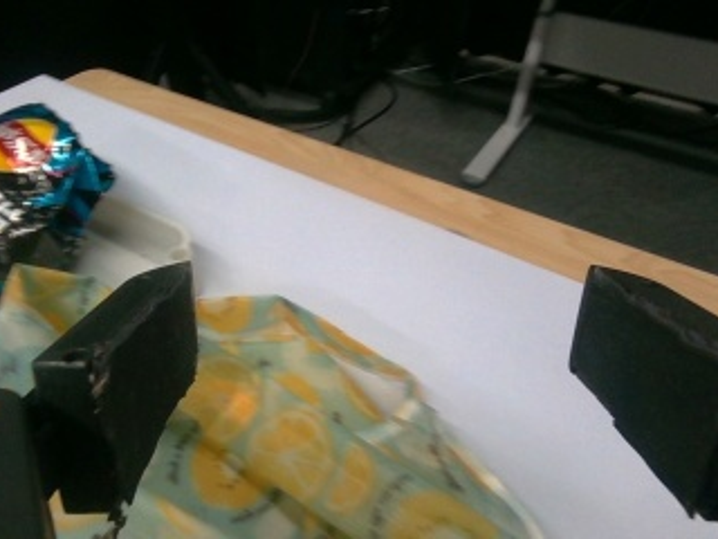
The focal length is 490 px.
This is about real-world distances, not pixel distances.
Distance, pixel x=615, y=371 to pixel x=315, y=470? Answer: 0.16 m
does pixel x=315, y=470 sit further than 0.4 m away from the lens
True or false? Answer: false
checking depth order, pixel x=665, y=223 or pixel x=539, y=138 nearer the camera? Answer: pixel x=665, y=223
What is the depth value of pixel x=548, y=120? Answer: 1.77 m
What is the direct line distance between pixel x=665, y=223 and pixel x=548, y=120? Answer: 0.57 m
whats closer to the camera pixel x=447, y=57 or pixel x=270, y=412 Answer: pixel x=270, y=412
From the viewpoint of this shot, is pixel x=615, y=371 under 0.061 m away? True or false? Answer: false
